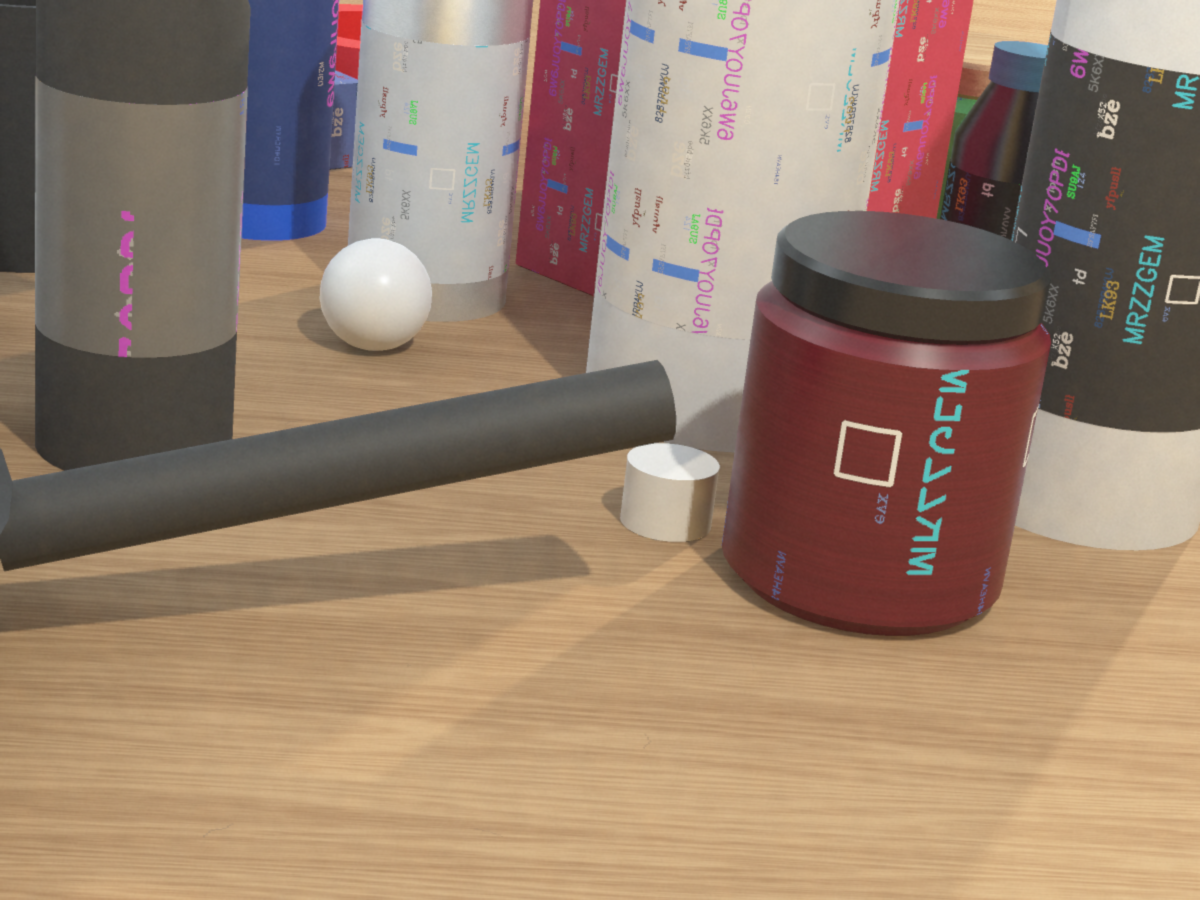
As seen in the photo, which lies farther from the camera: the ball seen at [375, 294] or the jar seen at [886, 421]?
The ball
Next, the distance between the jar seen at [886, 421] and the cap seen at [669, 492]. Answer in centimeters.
8.9 cm
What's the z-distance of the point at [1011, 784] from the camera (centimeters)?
51.6 cm
